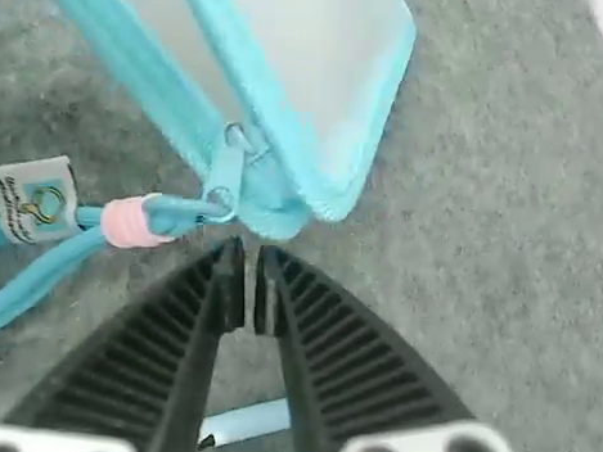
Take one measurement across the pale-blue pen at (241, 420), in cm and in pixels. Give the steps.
Actual size: about 1.2 cm
Endpoints: (239, 409), (246, 440)
Size in the image = sqrt((246 - 239)^2 + (440 - 409)^2) = 32 px
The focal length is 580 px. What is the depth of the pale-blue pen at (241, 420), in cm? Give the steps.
Distance from the camera = focal length * actual size / size in the image = 580 * 1.2 / 32 = 21.8 cm
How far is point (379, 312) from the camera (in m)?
0.265
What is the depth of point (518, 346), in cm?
29.4
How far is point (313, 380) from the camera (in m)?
0.091
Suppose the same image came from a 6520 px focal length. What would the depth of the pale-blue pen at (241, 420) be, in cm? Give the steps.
Distance from the camera = focal length * actual size / size in the image = 6520 * 1.2 / 32 = 244.5 cm
